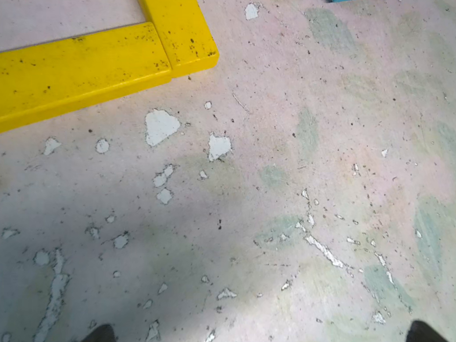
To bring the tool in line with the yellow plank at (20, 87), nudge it left.
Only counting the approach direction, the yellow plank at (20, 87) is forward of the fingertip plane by 3 inches.
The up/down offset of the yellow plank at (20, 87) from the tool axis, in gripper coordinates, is 2 inches up.
